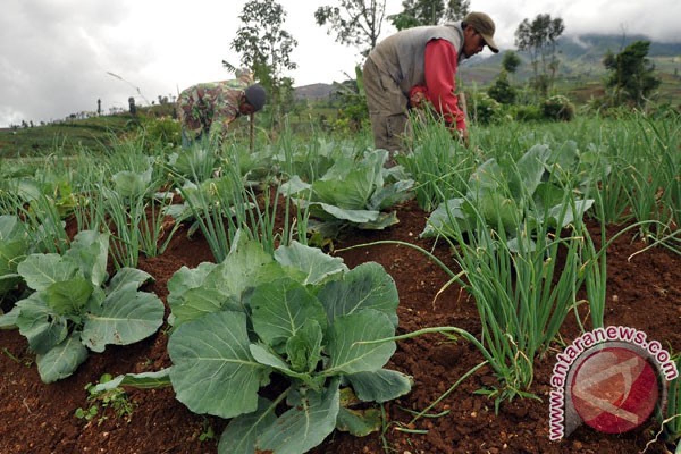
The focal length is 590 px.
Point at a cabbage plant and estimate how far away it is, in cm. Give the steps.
Pixel: (518, 195)
Opposite edges: (421, 233), (591, 173)
Apparent span = sqrt((591 - 421)**2 + (233 - 173)**2) = 180 px
Physical span ~ 51.6 cm
Distance from the camera = focal length * physical span / apparent span = 590 * 51.6 / 180 = 169.1 cm
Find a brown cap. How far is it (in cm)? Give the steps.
Pixel: (483, 28)
Opposite edges: (472, 12), (498, 50)
Apparent span = sqrt((498 - 472)**2 + (50 - 12)**2) = 46 px
Physical span ~ 26.7 cm
Distance from the camera = focal length * physical span / apparent span = 590 * 26.7 / 46 = 342.5 cm
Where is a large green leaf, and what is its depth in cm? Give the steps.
Pixel: (220, 282)
Opposite edges: (171, 307), (272, 258)
Apparent span = sqrt((272 - 171)**2 + (307 - 258)**2) = 112 px
Physical span ~ 26.8 cm
Distance from the camera = focal length * physical span / apparent span = 590 * 26.8 / 112 = 141.2 cm
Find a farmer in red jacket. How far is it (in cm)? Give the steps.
Pixel: (421, 72)
Opposite edges: (371, 123), (486, 14)
Apparent span = sqrt((486 - 371)**2 + (123 - 14)**2) = 158 px
Physical span ~ 90.6 cm
Distance from the camera = focal length * physical span / apparent span = 590 * 90.6 / 158 = 338.3 cm
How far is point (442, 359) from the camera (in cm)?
141.4
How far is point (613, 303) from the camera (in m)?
1.561
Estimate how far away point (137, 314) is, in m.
1.593
